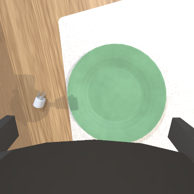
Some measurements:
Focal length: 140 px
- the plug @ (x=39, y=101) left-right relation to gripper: left
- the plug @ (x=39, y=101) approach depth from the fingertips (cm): 26.7
